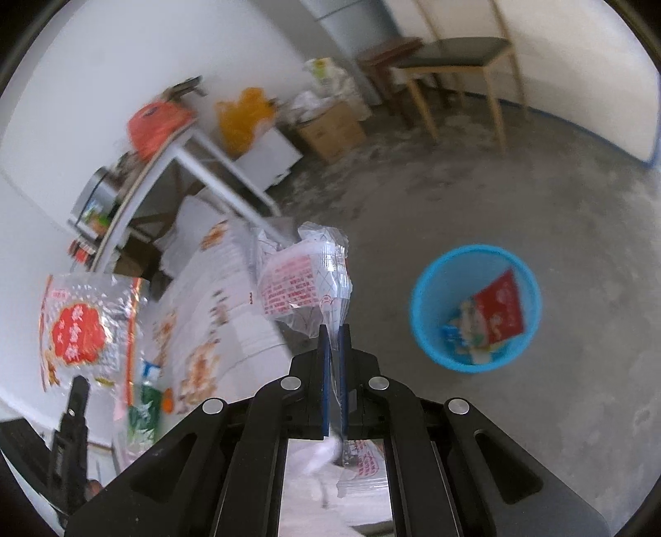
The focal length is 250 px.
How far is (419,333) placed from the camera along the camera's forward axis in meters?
0.425

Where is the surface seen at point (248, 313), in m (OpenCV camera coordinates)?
(-0.115, 0.053, 0.327)

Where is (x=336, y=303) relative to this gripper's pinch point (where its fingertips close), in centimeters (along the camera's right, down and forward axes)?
(0.0, -2.4, -2.2)

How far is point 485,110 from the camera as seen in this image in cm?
94.4

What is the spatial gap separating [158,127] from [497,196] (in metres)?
1.241

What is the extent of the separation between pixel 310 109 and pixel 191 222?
0.888 meters

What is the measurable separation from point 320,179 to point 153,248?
108.7 centimetres

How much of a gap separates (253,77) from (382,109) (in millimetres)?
1003

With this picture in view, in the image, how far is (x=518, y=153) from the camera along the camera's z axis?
2.458ft

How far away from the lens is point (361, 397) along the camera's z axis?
0.074m

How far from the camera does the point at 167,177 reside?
4.779 ft

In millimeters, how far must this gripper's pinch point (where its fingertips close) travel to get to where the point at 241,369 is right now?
203

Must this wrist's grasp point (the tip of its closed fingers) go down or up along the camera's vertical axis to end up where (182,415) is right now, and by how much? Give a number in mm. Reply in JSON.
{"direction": "down", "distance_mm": 183}

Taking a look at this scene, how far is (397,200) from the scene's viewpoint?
0.955 metres

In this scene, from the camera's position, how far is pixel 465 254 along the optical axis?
0.458m

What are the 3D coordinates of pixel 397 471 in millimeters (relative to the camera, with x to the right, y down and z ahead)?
(14, 44, 43)

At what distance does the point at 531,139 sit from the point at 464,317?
888mm

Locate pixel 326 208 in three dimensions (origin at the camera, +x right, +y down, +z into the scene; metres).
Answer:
(-0.034, -0.297, 1.156)

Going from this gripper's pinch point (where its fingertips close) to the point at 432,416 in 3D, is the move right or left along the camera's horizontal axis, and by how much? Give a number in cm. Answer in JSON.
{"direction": "right", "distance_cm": 2.8}

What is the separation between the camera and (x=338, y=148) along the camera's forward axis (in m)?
1.314

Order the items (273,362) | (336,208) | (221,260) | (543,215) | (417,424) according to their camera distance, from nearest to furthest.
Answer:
(417,424), (273,362), (221,260), (543,215), (336,208)

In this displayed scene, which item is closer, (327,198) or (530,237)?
(530,237)

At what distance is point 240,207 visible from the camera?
808 mm

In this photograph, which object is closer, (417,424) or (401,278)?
(417,424)

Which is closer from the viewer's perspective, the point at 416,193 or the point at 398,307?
the point at 398,307

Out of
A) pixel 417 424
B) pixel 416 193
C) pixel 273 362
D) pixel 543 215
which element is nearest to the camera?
pixel 417 424

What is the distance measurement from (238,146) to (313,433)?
66.88 inches
